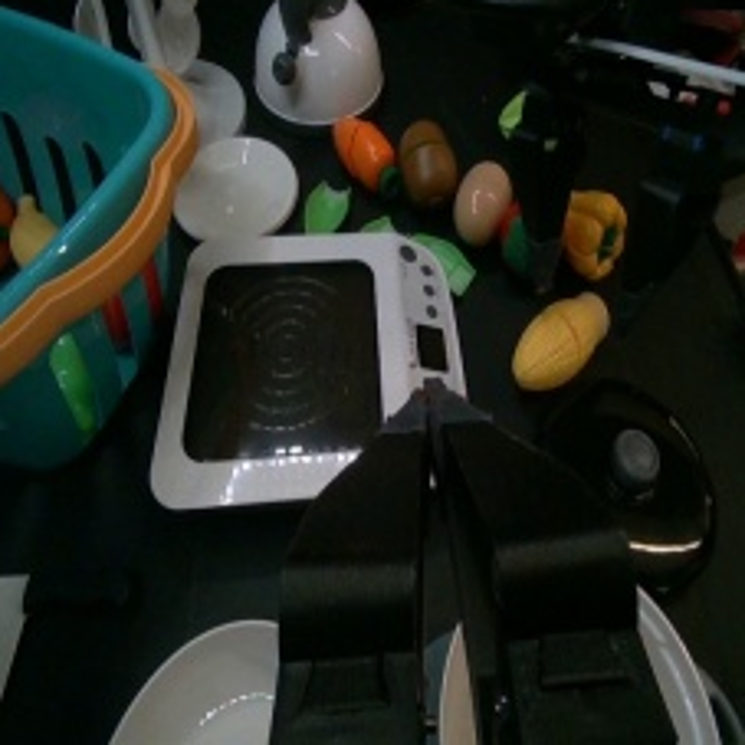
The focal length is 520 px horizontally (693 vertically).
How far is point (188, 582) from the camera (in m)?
0.274
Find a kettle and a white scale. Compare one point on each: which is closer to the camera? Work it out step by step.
Kettle: at (319, 37), depth ~ 43.5 cm
White scale: at (310, 349), depth ~ 31.6 cm
Comparison: 31.6 < 43.5
Closer: white scale
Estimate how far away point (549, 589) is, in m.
0.071
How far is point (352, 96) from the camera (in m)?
0.458
